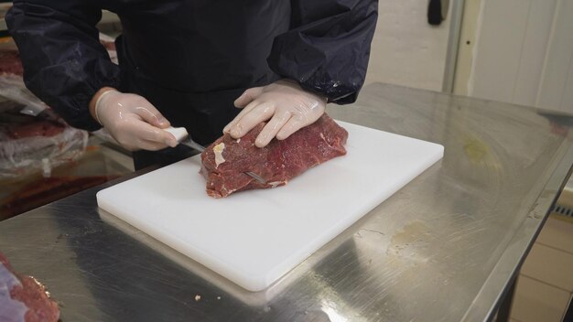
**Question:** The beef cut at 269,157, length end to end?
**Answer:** 221 millimeters

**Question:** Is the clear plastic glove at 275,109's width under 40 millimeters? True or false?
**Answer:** false

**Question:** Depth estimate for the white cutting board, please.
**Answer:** 1007 millimeters

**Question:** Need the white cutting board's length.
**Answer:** 482 millimeters

